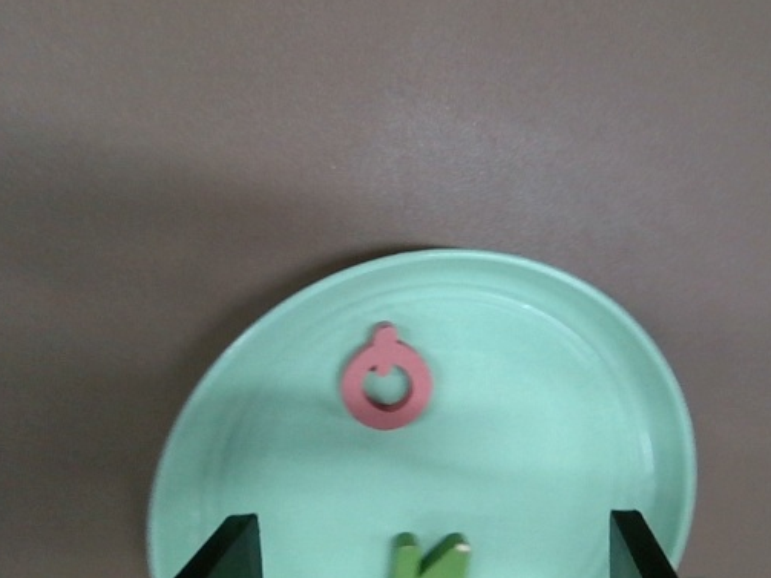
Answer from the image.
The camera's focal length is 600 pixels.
The end-effector-frame vertical offset from the gripper line to the plate at (595,380) comes out to 0.8 inches up.
The red letter at (388,387) is located 2.7 inches from the end effector's fingertips.
The left-right offset of the plate at (595,380) with respect to the end effector is 2.4 inches to the right.
The axial distance from the jaws to the plate at (595,380) is 3.1 inches.
